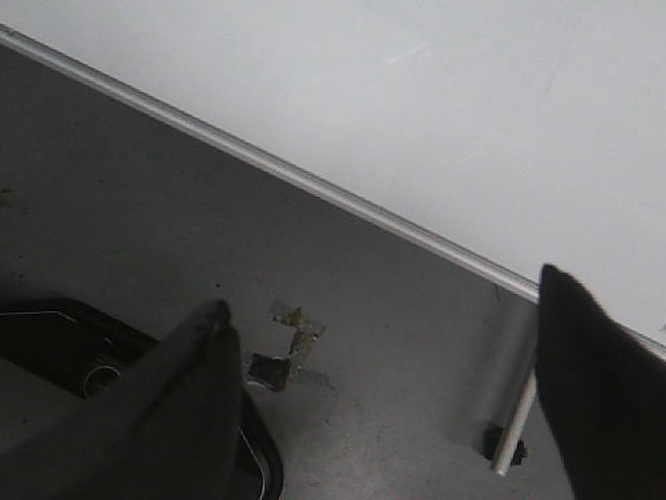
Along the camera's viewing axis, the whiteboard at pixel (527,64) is 14in out.
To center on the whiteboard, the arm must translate right.
